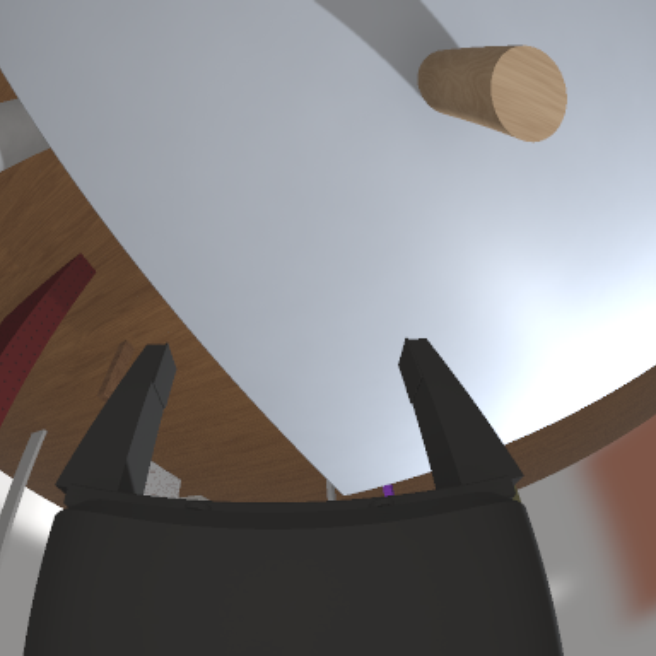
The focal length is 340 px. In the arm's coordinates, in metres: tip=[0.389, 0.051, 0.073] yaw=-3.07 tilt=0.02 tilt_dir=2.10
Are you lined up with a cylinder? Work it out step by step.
Cylinder: at (497, 89)
Where the gripper would land: (282, 209)
Offset right in the picture ≈ 0.087 m
Offset up in the picture ≈ 0.092 m
Picture right, in the arm's axes = (cos(yaw), sin(yaw)) = (cos(-3.07), sin(-3.07)) = (-0.997, -0.072)
Picture up, in the arm's axes = (-sin(yaw), cos(yaw)) = (0.072, -0.997)
Move = offset right × picture right + offset up × picture up = 0.087 × (-0.997, -0.072) + 0.092 × (0.072, -0.997) = (-0.080, -0.098) m
Goal = tip + move = (0.389, 0.051) + (-0.080, -0.098) = (0.309, -0.047) m
Length of the move = √((-0.080)² + (-0.098)²) = 0.127 m
Lined up (within 0.02 m)? 0.127 ≥ 0.02, so no
